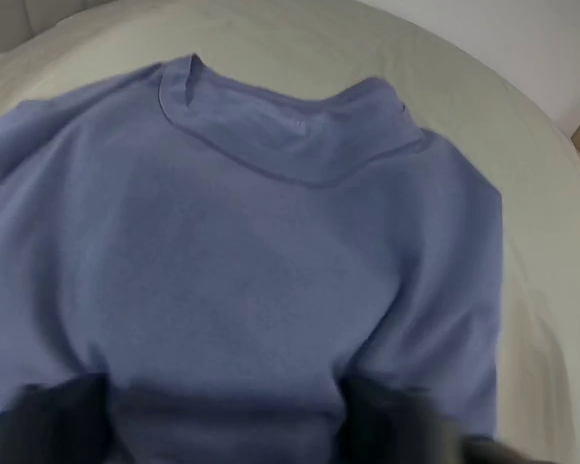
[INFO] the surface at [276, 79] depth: 21.8 centimetres
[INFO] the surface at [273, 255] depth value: 14.6 centimetres
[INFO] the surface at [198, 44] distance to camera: 24.3 centimetres
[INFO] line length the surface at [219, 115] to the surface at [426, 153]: 17.1 centimetres
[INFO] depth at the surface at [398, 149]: 21.4 centimetres
